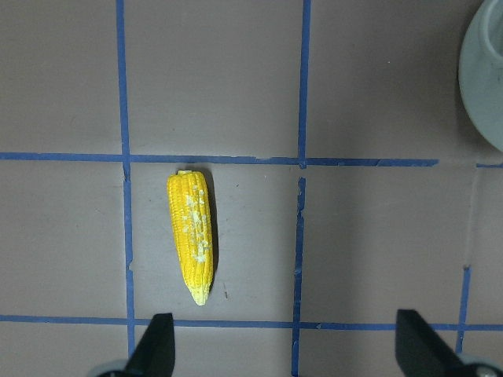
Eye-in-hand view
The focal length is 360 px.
| width across the corn at pixel (x=185, y=186) | 4.7 centimeters |
| the corn at pixel (x=185, y=186) distance from lens | 46.8 centimeters |
| the corn at pixel (x=185, y=186) span | 19.0 centimeters |
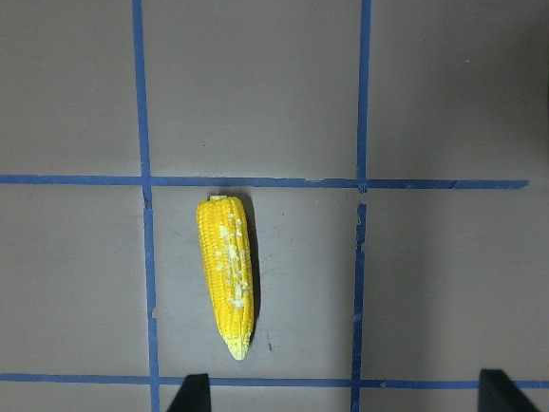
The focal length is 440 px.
| the corn at pixel (x=220, y=215) distance from lens | 46.2 centimeters |
